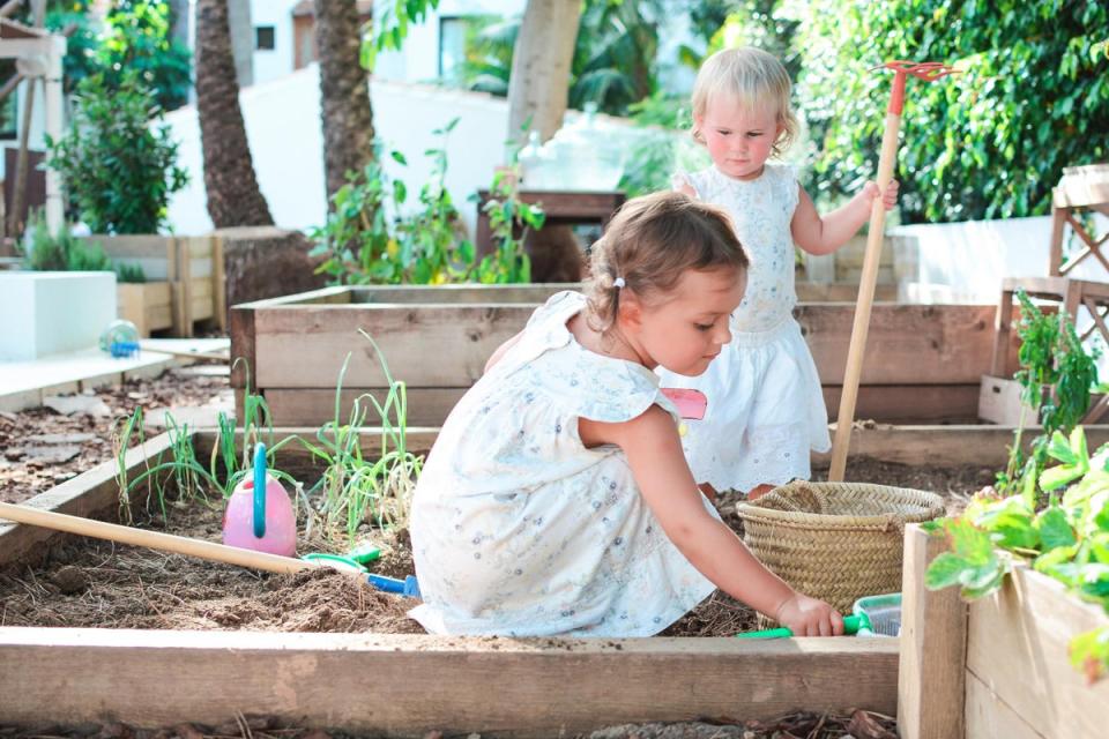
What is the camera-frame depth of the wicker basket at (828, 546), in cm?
209.2
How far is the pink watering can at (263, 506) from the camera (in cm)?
244.9
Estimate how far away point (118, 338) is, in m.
6.125
